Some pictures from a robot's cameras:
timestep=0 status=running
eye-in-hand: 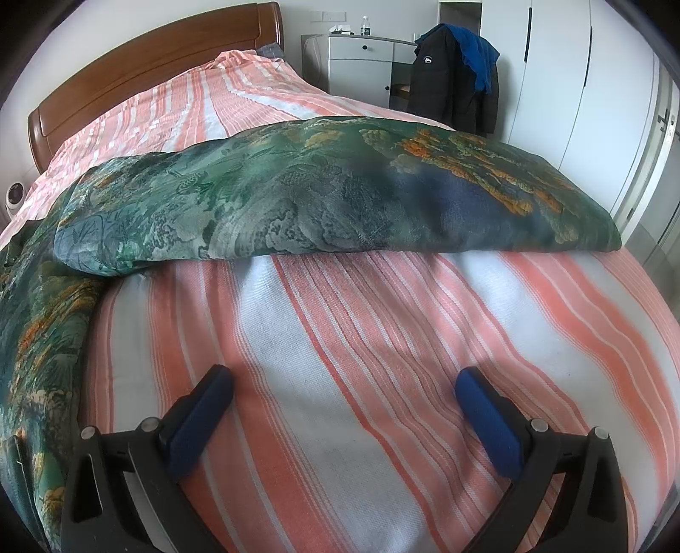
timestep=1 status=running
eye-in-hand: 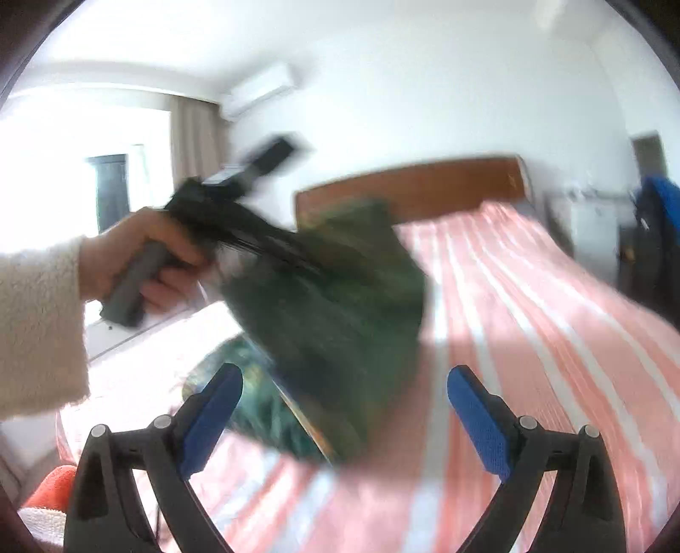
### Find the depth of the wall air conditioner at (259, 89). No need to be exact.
The wall air conditioner at (259, 89) lies at roughly 62 inches from the camera.

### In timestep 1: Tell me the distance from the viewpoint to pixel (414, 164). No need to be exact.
Along the camera's viewing axis, pixel (414, 164) is 58 inches out.

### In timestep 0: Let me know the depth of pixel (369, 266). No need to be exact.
Along the camera's viewing axis, pixel (369, 266) is 5 inches out.

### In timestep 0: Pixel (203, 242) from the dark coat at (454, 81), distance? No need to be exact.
The distance of pixel (203, 242) from the dark coat at (454, 81) is about 55 inches.

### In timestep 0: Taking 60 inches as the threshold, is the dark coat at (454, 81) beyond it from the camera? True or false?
false

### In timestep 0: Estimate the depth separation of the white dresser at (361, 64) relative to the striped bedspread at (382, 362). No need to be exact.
Relative to the striped bedspread at (382, 362), the white dresser at (361, 64) is further back by 36 inches.

